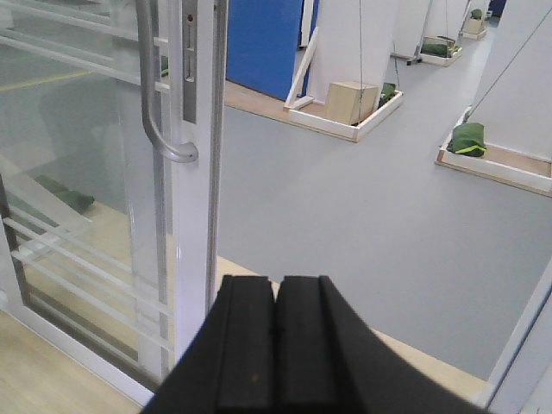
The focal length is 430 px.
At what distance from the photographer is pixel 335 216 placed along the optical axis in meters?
2.009

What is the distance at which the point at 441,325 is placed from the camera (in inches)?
57.92

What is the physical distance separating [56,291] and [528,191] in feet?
7.944

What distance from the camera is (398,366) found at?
0.074 m

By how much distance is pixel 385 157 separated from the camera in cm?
269.5

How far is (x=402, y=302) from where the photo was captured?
1.548 m

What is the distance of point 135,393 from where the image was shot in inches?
42.14

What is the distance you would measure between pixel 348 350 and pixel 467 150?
2.790 m

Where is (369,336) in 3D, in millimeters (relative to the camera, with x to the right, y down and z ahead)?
(19, 28, 84)

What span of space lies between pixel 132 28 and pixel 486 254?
1.759 m

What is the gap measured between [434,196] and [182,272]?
182.3 cm

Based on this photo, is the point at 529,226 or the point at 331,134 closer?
the point at 529,226

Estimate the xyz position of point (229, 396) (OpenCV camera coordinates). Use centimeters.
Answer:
(-0.7, 3.5, 7.4)

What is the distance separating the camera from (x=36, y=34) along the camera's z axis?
75.4 cm

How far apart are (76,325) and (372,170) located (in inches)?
70.68

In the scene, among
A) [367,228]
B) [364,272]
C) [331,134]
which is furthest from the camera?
[331,134]

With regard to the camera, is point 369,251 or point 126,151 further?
point 369,251

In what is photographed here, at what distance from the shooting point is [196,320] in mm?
833

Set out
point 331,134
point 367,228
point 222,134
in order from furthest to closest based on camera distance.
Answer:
1. point 331,134
2. point 367,228
3. point 222,134

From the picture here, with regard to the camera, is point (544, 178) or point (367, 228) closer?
point (367, 228)

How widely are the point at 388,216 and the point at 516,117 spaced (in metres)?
1.419

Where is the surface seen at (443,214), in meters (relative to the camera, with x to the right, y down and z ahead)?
(0.850, 0.109, 2.130)

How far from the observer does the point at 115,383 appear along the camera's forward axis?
44.08 inches
